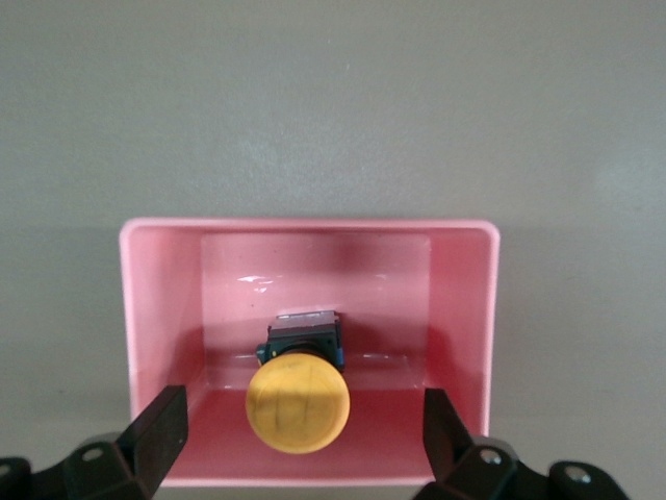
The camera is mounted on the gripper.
lateral correction for the yellow button located at (299,400) (inches; use signs: + is left) ... 0.1
depth to the yellow button located at (299,400) (inches) ... 5.8
